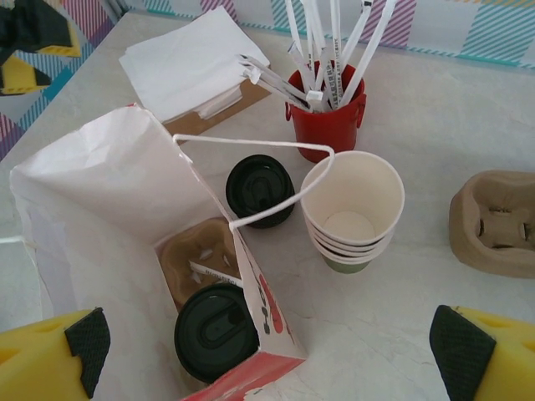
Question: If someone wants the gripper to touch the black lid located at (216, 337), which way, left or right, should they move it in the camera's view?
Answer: left

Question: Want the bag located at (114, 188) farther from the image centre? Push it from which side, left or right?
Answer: right

